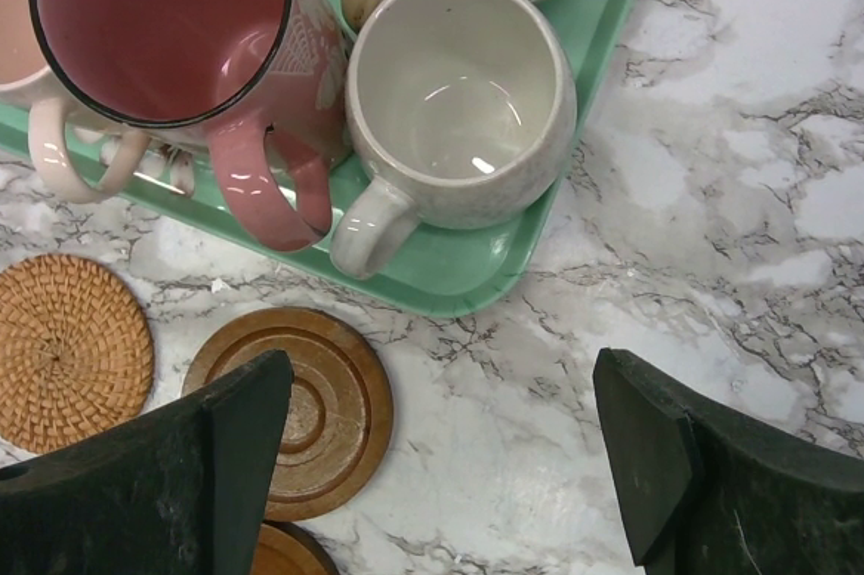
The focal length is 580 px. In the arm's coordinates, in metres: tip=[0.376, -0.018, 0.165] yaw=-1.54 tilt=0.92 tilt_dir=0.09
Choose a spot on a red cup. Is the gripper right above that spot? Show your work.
Red cup: pixel (197, 37)
Spot straight below the gripper: (472, 333)
Offset right in the picture ≈ -0.121 m
Offset up in the picture ≈ 0.135 m
Picture right, in the arm's axes = (cos(yaw), sin(yaw)) = (cos(-1.54), sin(-1.54)) = (0.031, -1.000)
Picture up, in the arm's axes = (-sin(yaw), cos(yaw)) = (1.000, 0.031)
Move = offset right × picture right + offset up × picture up = -0.121 × (0.031, -1.000) + 0.135 × (1.000, 0.031) = (0.131, 0.125) m
Target = tip + move = (0.376, -0.018) + (0.131, 0.125) = (0.507, 0.107) m
Distance to move = √(0.131² + 0.125²) = 0.181 m
Lined up (within 0.02 m)? 0.181 ≥ 0.02, so no
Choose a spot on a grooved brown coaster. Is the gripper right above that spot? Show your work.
Grooved brown coaster: pixel (339, 424)
Spot straight below the gripper: (472, 333)
Offset right in the picture ≈ -0.067 m
Offset up in the picture ≈ -0.046 m
Picture right, in the arm's axes = (cos(yaw), sin(yaw)) = (cos(-1.54), sin(-1.54)) = (0.031, -1.000)
Picture up, in the arm's axes = (-sin(yaw), cos(yaw)) = (1.000, 0.031)
Move = offset right × picture right + offset up × picture up = -0.067 × (0.031, -1.000) + (-0.046) × (1.000, 0.031) = (-0.048, 0.066) m
Target = tip + move = (0.376, -0.018) + (-0.048, 0.066) = (0.328, 0.048) m
Distance to move = √((-0.048)² + 0.066²) = 0.082 m
Lined up (within 0.02 m)? 0.082 ≥ 0.02, so no
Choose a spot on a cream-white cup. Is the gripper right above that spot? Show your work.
Cream-white cup: pixel (463, 104)
Spot straight below the gripper: (472, 333)
Offset right in the picture ≈ -0.004 m
Offset up in the picture ≈ 0.113 m
Picture right, in the arm's axes = (cos(yaw), sin(yaw)) = (cos(-1.54), sin(-1.54)) = (0.031, -1.000)
Picture up, in the arm's axes = (-sin(yaw), cos(yaw)) = (1.000, 0.031)
Move = offset right × picture right + offset up × picture up = -0.004 × (0.031, -1.000) + 0.113 × (1.000, 0.031) = (0.113, 0.008) m
Target = tip + move = (0.376, -0.018) + (0.113, 0.008) = (0.489, -0.010) m
Distance to move = √(0.113² + 0.008²) = 0.113 m
Lined up (within 0.02 m)? 0.113 ≥ 0.02, so no
